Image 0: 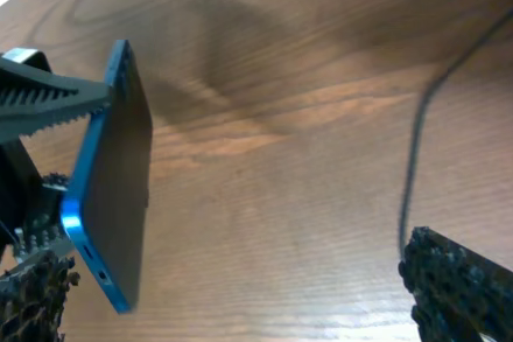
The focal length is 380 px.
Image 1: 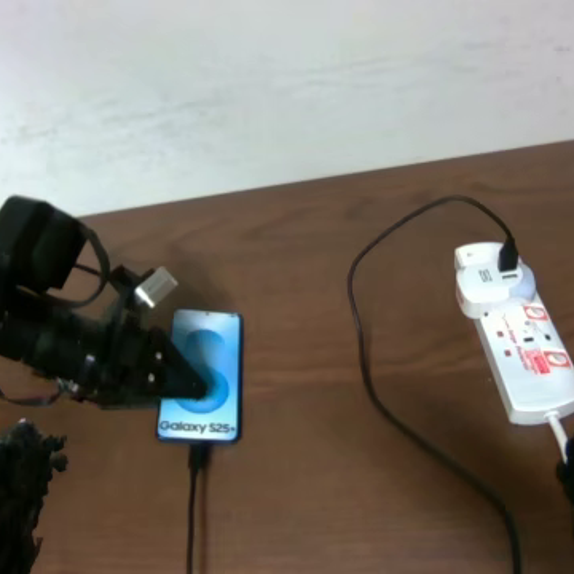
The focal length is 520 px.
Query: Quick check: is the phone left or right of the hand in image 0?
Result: left
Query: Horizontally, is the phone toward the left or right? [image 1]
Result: left
